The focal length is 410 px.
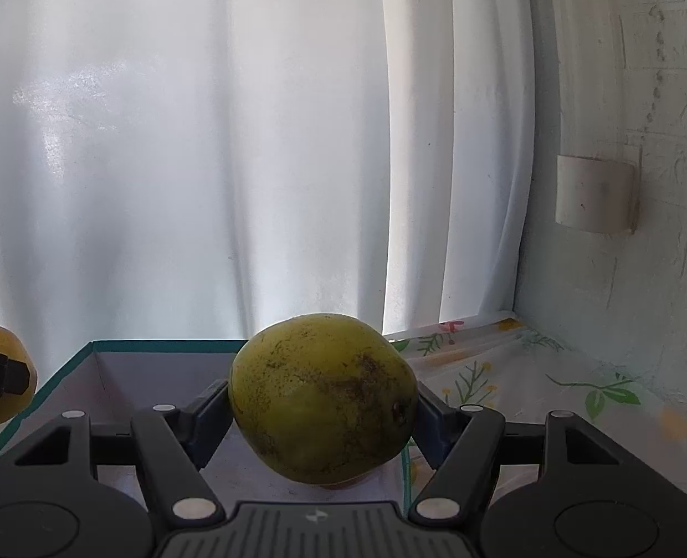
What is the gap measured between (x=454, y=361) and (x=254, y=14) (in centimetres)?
46.8

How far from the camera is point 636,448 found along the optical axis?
0.323 m

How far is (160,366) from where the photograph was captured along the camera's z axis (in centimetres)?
36.1

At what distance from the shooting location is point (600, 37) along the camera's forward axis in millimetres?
345

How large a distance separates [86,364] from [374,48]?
0.448 meters

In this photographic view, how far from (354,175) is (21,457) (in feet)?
1.437

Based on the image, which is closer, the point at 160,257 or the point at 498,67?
the point at 160,257

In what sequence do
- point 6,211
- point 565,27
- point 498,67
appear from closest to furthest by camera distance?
point 6,211, point 565,27, point 498,67

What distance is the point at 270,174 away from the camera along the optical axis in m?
0.434

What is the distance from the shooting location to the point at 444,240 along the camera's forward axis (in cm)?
53.9

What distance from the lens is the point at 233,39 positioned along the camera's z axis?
366mm

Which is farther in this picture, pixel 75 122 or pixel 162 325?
pixel 162 325

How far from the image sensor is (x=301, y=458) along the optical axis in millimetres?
100

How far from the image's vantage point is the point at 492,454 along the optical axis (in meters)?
0.073

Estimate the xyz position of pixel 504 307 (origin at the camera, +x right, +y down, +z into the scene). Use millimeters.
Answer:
(258, 45, 625)

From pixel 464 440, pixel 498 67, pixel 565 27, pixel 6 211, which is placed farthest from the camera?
pixel 498 67

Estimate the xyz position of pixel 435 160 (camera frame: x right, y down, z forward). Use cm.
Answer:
(11.3, -14.3, 48.0)

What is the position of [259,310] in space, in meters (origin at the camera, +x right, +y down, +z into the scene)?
(-0.101, 0.037, 0.493)

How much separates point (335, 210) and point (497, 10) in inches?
15.17

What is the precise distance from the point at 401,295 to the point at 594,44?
40.9 centimetres

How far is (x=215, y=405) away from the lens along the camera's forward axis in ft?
0.356

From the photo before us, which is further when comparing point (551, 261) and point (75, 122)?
point (551, 261)

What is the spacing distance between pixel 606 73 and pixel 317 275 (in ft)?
1.412
